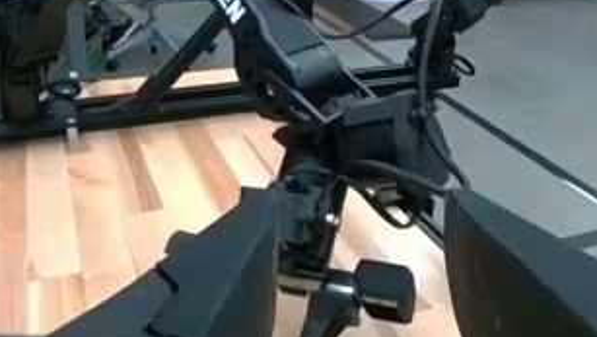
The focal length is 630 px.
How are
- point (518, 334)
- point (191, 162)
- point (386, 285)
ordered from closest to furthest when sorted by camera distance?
1. point (518, 334)
2. point (386, 285)
3. point (191, 162)

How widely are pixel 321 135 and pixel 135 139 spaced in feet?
1.23

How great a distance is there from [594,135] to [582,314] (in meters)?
2.93

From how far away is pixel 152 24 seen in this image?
3.28m

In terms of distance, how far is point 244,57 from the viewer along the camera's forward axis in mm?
485

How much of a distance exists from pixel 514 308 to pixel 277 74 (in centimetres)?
40.1

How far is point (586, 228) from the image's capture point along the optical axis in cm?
210.3

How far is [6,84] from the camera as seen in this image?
74.7cm

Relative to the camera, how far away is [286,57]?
0.47 meters

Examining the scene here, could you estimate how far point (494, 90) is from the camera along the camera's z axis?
313.4 centimetres

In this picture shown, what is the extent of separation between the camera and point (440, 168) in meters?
0.45

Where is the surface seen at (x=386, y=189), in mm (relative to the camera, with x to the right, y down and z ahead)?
(64, 15, 463)

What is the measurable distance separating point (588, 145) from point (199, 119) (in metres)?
2.22

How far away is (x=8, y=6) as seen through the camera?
69.4 cm

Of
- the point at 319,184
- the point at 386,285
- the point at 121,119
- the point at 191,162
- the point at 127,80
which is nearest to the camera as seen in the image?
the point at 386,285

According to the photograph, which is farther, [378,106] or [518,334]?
[378,106]

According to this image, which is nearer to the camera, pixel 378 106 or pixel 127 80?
pixel 378 106

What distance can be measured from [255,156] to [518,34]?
369.2 centimetres

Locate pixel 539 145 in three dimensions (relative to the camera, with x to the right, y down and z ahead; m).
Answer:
(1.008, -0.099, 2.615)

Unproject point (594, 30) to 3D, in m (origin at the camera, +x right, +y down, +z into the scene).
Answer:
(1.990, -0.928, 4.127)

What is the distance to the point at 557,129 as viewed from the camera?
2736 mm

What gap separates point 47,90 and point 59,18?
136 millimetres

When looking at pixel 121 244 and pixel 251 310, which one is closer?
pixel 251 310
